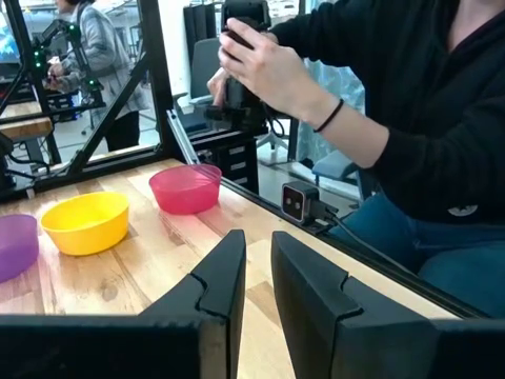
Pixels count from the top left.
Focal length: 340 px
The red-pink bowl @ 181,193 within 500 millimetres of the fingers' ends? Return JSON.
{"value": true}
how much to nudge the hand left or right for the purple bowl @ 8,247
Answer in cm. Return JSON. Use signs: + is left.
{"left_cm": 27.5}
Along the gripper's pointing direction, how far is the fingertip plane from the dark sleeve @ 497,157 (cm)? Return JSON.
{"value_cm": 26.4}
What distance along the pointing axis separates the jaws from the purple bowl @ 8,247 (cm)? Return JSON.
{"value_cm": 26.0}
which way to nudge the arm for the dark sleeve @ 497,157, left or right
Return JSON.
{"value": "right"}
